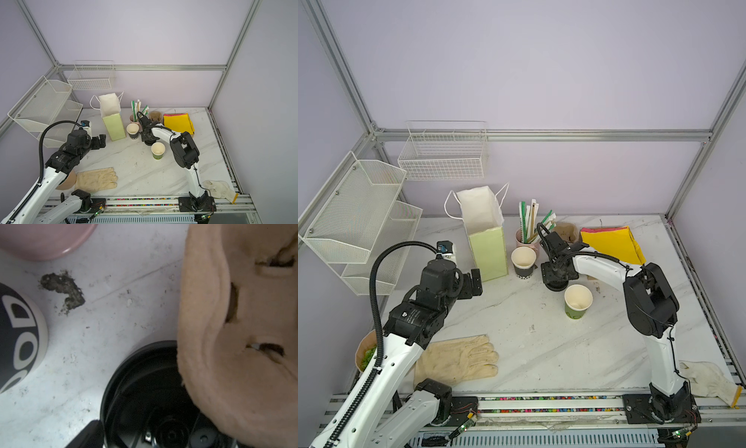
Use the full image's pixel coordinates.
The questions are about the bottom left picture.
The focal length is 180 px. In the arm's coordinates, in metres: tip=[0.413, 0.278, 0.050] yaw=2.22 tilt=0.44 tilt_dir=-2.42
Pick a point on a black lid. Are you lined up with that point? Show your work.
Black lid: at (165, 434)
Spot straight below the gripper: (166, 424)
Offset right in the picture ≈ -0.001 m
Offset up in the picture ≈ -0.004 m
Picture right, in the arm's axes = (cos(yaw), sin(yaw)) = (cos(2.22), sin(2.22)) = (-0.605, 0.797)
Picture up, in the arm's axes = (-sin(yaw), cos(yaw)) = (-0.797, -0.605)
Move = offset right * picture right + offset up * picture up = -0.001 * (-0.605, 0.797) + (-0.004) * (-0.797, -0.605) = (0.004, 0.002) m
New position = tip + move = (0.413, 0.278) + (0.004, 0.002) = (0.417, 0.280) m
Length of the move = sqrt(0.004^2 + 0.002^2) = 0.004 m
Lined up (within 0.02 m)? 0.004 < 0.02, so yes
